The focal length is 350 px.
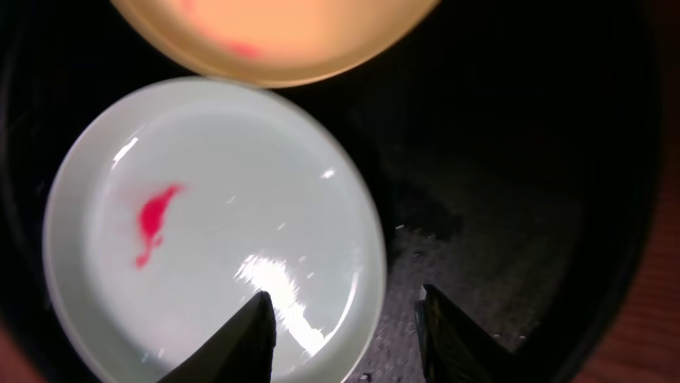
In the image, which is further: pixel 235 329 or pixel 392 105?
pixel 392 105

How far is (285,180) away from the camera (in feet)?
0.586

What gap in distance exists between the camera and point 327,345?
0.602 ft

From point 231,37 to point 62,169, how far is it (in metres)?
0.115

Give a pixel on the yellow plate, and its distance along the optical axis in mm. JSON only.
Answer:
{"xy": [276, 38], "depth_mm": 168}

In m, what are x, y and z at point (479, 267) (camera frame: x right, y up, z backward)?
(0.071, -0.039, -0.172)

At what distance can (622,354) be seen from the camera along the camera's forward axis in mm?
166

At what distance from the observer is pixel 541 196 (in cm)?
16.4

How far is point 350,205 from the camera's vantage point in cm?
17.2

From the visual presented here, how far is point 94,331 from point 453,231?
0.691ft

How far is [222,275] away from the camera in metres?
0.192

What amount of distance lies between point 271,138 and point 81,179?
4.34 inches

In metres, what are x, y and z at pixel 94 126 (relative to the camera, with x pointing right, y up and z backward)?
(-0.127, 0.033, -0.178)

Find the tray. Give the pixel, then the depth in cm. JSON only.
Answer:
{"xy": [510, 213], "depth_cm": 16.7}

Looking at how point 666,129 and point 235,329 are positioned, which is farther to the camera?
point 666,129

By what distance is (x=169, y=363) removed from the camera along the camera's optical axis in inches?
8.01

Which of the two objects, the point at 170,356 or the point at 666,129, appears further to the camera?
the point at 170,356

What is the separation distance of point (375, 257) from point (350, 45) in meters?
0.102

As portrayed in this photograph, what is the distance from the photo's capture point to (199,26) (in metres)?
0.171
